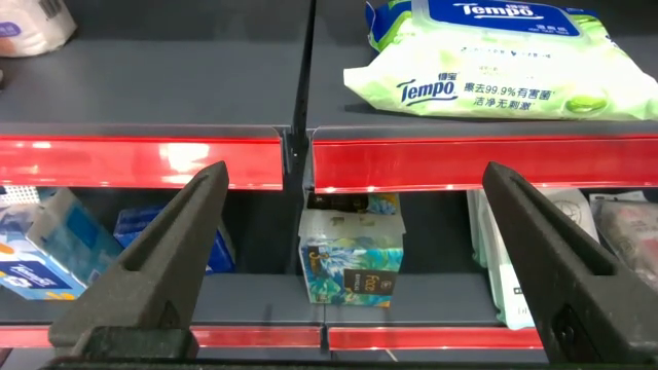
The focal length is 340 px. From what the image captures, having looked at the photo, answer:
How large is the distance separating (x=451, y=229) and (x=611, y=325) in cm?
63.5

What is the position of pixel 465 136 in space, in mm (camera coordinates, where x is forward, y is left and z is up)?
(235, -96, 34)

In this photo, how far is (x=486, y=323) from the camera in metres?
0.558

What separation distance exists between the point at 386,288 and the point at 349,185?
316 mm

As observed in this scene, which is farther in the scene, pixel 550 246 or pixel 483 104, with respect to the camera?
pixel 483 104

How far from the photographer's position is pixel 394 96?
0.769 feet

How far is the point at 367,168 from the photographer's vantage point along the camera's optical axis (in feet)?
0.799

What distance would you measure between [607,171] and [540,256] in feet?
0.693

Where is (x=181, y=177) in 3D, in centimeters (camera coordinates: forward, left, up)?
(25.2, 11.0, 0.6)

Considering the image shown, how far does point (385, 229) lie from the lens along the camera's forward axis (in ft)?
1.425

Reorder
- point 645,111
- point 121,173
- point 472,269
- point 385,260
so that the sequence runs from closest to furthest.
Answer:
point 645,111
point 121,173
point 385,260
point 472,269

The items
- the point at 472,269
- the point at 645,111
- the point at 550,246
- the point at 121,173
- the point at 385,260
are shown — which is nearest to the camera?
the point at 550,246

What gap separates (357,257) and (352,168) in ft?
0.749

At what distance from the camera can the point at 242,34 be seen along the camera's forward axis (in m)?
0.338

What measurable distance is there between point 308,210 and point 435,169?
0.786ft

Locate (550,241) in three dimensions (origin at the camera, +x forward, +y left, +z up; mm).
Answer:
(86, -57, -14)

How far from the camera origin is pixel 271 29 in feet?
1.126

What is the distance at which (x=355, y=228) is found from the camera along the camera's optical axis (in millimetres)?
438

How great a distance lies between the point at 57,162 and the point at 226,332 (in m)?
0.422

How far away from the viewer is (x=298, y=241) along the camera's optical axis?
25.99 inches

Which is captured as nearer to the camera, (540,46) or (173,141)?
(540,46)

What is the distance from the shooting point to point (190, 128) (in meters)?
0.246

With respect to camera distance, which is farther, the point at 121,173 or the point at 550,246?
the point at 121,173
